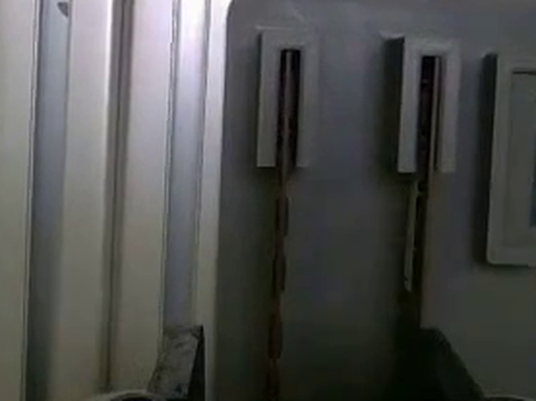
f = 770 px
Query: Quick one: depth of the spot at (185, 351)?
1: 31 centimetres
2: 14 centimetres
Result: 2
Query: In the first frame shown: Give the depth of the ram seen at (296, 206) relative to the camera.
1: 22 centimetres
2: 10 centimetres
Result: 1
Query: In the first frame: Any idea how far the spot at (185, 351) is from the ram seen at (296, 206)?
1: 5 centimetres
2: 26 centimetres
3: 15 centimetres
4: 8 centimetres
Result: 4
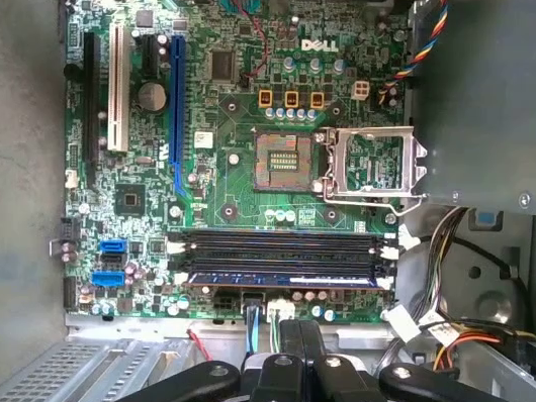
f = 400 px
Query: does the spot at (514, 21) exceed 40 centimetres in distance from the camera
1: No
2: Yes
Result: 1
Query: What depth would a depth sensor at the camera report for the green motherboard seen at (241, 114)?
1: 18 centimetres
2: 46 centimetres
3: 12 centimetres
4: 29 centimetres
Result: 4
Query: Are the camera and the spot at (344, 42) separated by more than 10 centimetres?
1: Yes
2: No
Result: 1
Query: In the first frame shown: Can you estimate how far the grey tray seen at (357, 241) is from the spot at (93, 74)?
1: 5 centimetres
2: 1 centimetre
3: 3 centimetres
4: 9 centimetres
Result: 4
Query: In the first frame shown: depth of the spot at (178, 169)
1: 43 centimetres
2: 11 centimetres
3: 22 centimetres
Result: 3
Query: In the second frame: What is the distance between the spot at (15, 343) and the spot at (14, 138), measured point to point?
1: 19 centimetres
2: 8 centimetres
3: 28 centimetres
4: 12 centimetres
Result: 4
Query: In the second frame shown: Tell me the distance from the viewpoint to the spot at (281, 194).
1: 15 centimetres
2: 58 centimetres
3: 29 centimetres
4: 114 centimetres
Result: 3
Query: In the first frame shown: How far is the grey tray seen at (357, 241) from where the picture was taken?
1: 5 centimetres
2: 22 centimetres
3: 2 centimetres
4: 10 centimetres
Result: 2
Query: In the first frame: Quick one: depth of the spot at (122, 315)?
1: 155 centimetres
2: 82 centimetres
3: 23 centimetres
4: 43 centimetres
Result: 3
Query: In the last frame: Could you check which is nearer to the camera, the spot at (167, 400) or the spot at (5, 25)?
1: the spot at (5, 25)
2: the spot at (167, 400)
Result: 2
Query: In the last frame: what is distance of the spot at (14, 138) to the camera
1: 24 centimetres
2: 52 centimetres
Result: 1
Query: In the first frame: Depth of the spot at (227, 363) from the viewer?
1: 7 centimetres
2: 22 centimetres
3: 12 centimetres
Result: 2
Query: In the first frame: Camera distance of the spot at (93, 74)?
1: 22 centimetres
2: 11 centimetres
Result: 1
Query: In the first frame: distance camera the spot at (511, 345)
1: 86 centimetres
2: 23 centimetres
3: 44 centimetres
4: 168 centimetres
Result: 2
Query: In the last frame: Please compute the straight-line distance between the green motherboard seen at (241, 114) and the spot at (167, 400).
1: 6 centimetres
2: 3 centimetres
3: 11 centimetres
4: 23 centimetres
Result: 4
